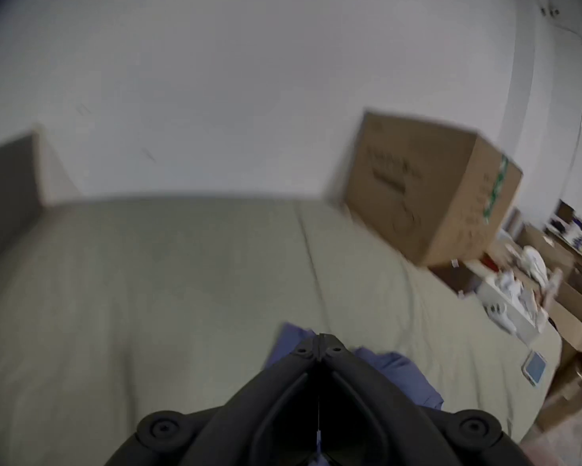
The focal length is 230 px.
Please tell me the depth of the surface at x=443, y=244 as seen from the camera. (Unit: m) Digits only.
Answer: 0.637
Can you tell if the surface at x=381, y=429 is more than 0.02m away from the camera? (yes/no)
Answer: yes
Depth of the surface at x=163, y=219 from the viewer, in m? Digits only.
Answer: 0.664
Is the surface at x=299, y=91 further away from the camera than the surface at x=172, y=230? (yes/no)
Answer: yes
